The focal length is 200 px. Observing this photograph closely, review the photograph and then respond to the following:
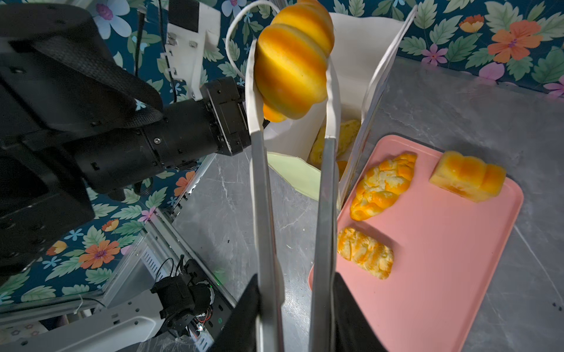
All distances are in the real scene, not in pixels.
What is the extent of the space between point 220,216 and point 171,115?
429mm

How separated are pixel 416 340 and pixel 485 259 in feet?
0.607

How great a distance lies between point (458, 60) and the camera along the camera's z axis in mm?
467

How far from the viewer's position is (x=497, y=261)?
13.47 inches

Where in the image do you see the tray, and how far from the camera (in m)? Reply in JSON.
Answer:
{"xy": [442, 274], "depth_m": 0.368}

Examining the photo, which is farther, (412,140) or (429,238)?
(412,140)

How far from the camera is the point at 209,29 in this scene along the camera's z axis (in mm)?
195

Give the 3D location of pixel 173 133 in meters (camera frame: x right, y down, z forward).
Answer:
(-0.110, -0.031, 0.179)

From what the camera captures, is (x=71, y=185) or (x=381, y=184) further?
(x=381, y=184)

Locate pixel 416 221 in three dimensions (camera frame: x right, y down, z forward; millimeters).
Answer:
(246, 98, 406)

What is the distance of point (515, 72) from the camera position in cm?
41.7

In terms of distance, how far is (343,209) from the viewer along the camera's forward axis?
17.80 inches

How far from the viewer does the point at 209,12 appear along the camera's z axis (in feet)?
0.632

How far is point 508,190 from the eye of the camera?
1.224 feet

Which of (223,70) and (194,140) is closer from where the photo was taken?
(194,140)

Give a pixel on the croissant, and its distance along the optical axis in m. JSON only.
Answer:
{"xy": [293, 61], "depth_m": 0.116}

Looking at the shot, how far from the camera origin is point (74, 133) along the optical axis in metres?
0.133

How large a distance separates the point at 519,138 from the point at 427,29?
0.951 feet

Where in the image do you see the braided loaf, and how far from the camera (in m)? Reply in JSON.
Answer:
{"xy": [381, 185], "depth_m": 0.416}

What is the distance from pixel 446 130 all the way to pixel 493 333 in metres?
0.357
